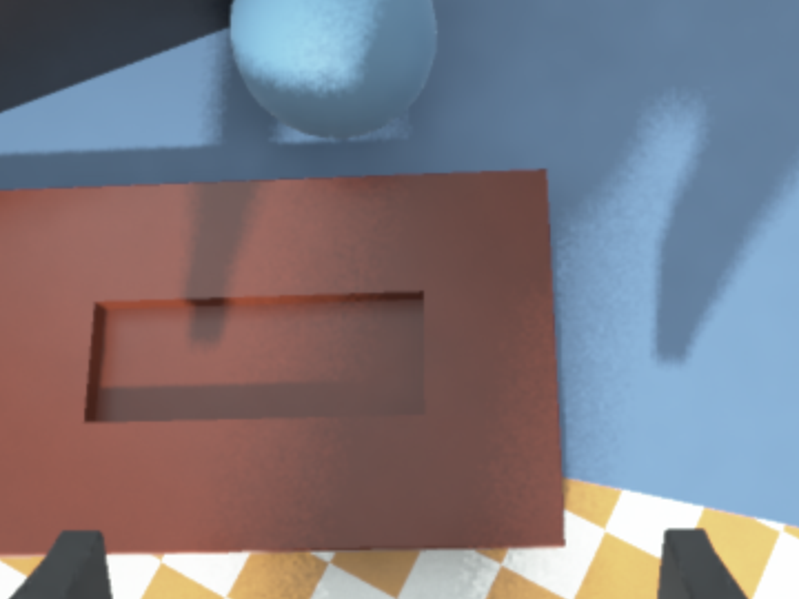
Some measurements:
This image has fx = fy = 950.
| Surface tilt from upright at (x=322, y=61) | 43 degrees |
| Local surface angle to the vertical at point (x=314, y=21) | 65 degrees |
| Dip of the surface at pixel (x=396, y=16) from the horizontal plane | 48 degrees |
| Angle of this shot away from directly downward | 19 degrees |
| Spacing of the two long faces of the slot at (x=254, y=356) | 3 centimeters |
